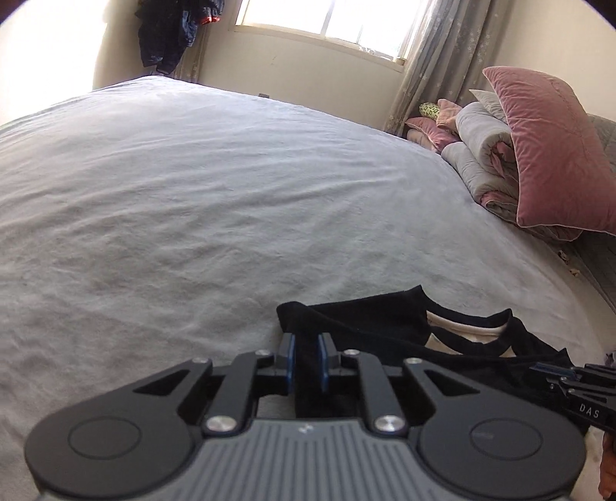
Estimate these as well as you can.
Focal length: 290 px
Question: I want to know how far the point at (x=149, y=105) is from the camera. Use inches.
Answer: 25.7 inches

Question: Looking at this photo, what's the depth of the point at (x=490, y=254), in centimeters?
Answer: 45.6 centimeters

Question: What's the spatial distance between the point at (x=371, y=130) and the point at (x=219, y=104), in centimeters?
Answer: 63.0 centimeters

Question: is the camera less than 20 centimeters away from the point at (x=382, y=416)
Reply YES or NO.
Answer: YES

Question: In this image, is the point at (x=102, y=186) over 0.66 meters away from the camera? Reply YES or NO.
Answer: NO

